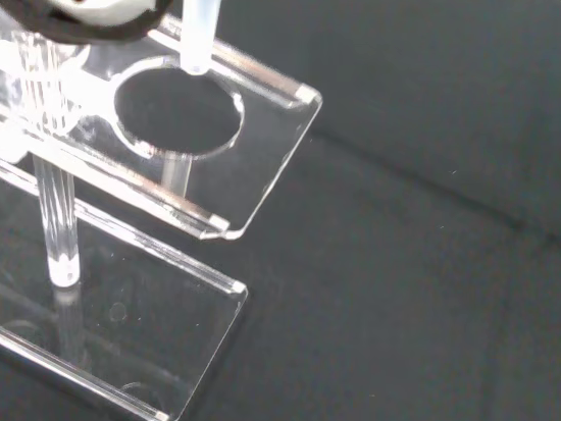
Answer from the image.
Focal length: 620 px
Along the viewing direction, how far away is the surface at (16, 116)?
0.211 metres.
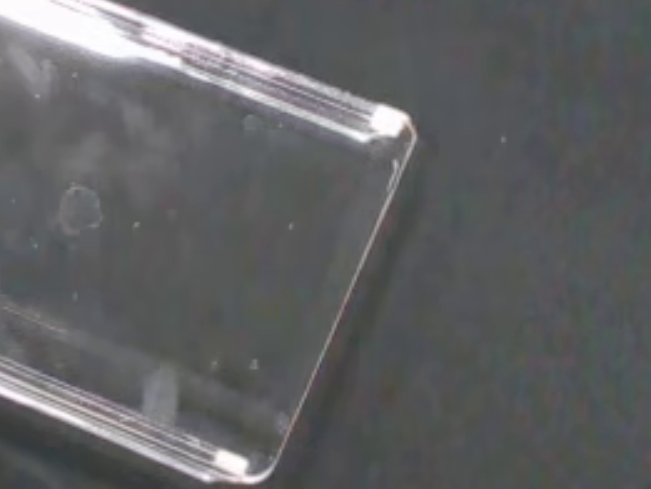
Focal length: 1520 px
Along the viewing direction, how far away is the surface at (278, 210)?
0.338 metres.
